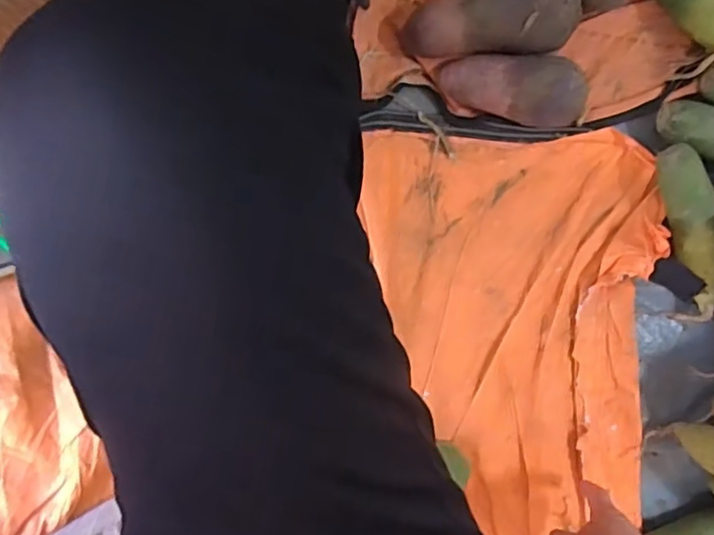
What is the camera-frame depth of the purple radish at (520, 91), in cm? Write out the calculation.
Edges: (439, 91), (588, 88)
Actual size across the line of sight ≈ 14.7 cm
Apparent size = √((588 - 439)² + (91 - 88)²) = 149 px
Focal length ≈ 620 px
Depth = focal length × actual size / apparent size = 620 × 14.7 / 149 = 61.2 cm
